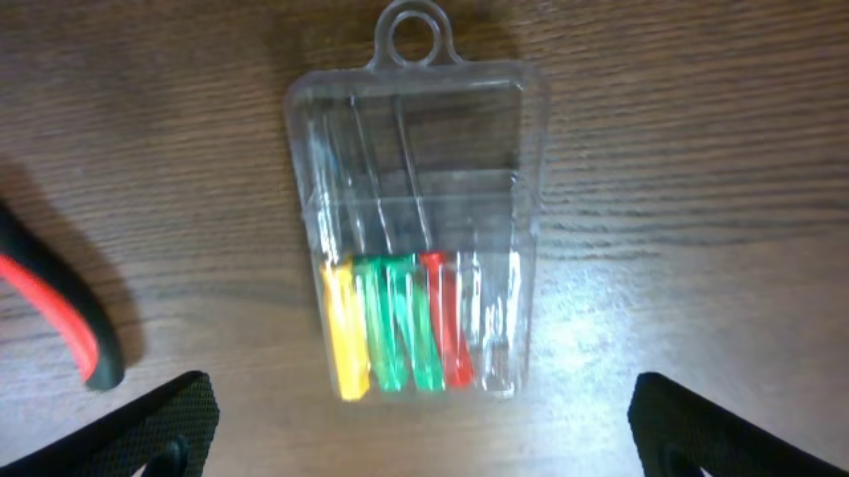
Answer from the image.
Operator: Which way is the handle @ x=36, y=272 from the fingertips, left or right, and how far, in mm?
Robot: 132 mm to the left
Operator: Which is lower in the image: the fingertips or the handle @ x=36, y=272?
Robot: the fingertips
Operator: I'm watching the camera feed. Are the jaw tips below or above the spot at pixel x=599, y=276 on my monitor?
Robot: below
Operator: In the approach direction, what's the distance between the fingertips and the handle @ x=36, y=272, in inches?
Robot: 2.2 in
